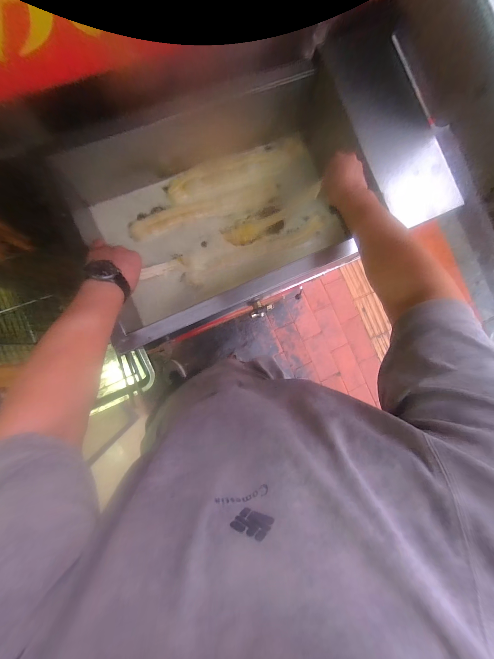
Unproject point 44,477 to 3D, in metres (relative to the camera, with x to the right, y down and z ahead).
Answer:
(-0.184, 0.135, 0.229)

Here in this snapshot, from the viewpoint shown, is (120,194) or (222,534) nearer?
(222,534)

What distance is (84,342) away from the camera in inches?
13.52

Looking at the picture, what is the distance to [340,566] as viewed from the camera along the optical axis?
6.62 inches

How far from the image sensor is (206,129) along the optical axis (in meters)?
0.596

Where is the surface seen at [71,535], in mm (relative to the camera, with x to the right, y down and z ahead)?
(-145, 170, 208)

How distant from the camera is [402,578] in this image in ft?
0.499

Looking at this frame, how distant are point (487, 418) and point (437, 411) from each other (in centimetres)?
3.4

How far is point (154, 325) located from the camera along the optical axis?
480 mm

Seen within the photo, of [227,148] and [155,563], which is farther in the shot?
[227,148]

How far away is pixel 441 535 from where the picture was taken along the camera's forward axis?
0.557ft

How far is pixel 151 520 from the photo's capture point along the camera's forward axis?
22.1cm

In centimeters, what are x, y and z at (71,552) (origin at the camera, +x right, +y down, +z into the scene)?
(-13.8, 17.6, 19.8)

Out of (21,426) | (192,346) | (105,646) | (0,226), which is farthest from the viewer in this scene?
(192,346)

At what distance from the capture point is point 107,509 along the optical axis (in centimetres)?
23.4

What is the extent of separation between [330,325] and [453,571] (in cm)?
168.5

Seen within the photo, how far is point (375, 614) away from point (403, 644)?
0.050 feet

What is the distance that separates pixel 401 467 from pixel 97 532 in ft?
0.859

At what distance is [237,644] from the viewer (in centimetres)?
14.9

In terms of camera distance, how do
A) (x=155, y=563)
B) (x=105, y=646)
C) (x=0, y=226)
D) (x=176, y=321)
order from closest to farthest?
(x=105, y=646)
(x=155, y=563)
(x=176, y=321)
(x=0, y=226)

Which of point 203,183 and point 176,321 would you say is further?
point 203,183

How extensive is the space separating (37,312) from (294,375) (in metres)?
1.442

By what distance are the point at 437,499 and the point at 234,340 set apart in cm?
134.5
